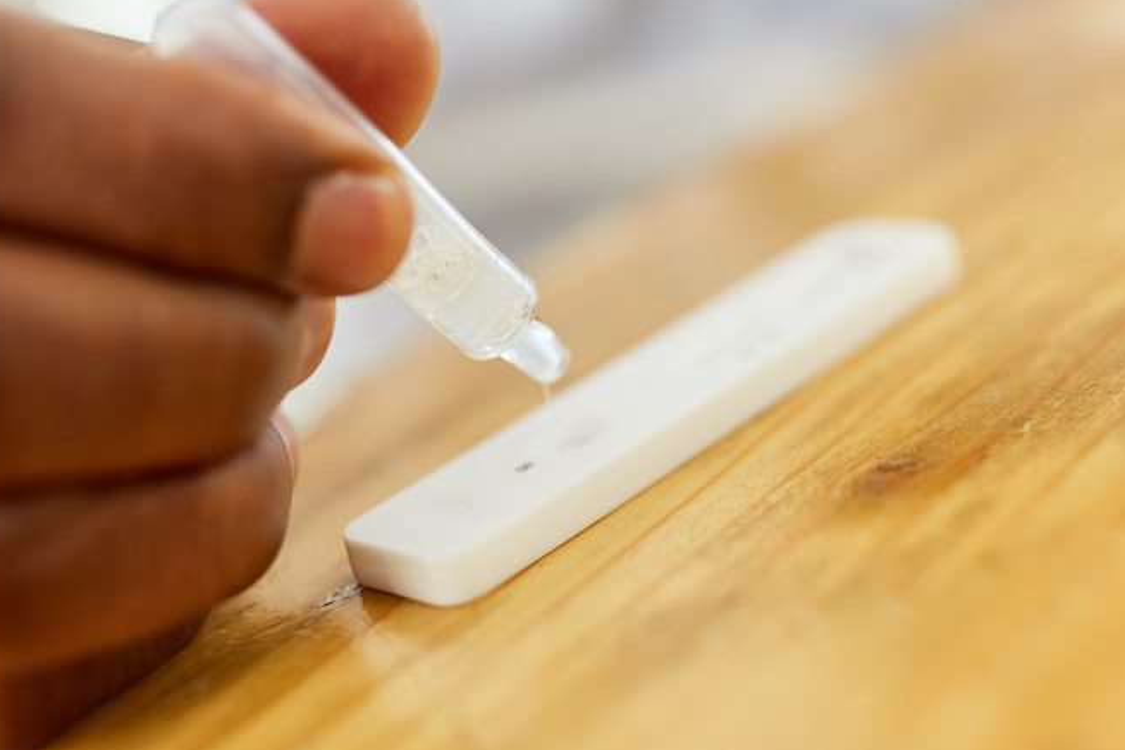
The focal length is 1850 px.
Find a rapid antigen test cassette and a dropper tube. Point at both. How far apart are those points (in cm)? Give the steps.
Rapid antigen test cassette: at (647, 411), depth ≈ 16.5 cm
Dropper tube: at (439, 229), depth ≈ 14.9 cm
Gap across the image ≈ 2.4 cm
Depth gap = 16.5 - 14.9 = 1.6 cm
Total distance = sqrt(gap across the image^2 + depth gap^2) = sqrt(2.4^2 + 1.6^2) = 2.9 cm
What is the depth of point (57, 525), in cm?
13.0
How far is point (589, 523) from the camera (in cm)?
15.4
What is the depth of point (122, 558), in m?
0.133
